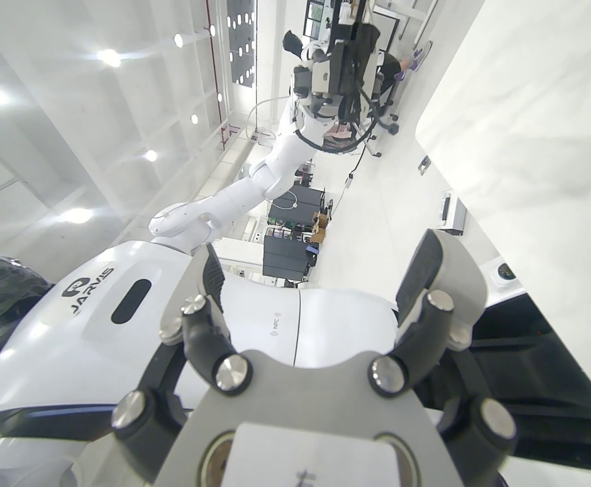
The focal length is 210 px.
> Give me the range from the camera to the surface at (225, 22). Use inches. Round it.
Around 214in.
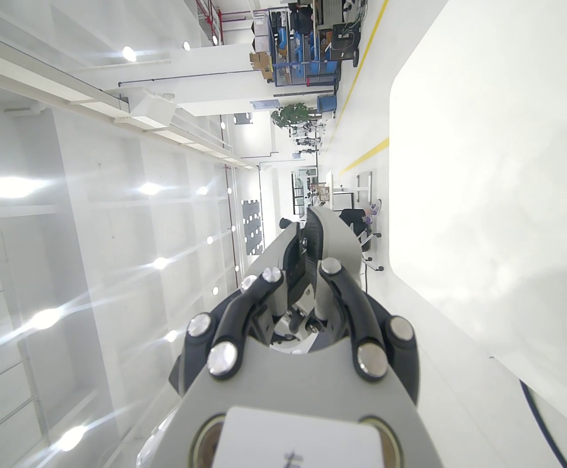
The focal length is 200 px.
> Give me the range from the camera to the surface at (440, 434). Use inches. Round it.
Around 58in.
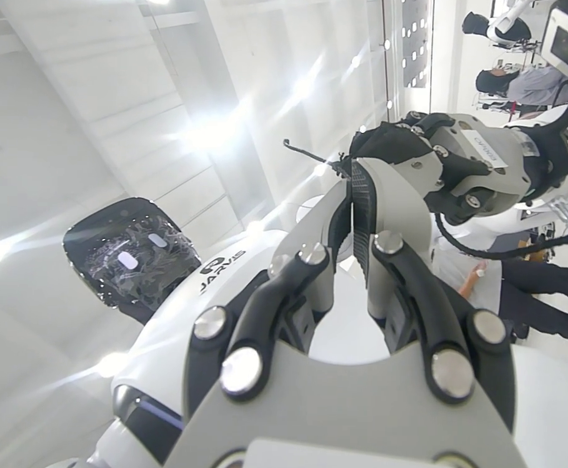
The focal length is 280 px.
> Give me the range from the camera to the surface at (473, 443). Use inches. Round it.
Around 2in.
